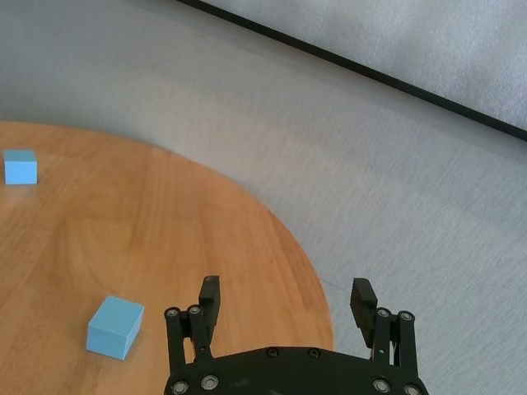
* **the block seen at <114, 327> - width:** 36 mm.
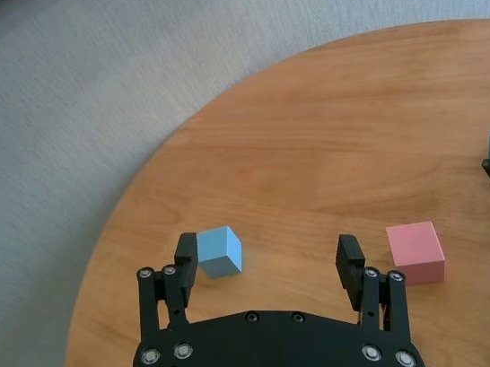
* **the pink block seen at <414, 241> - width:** 30 mm.
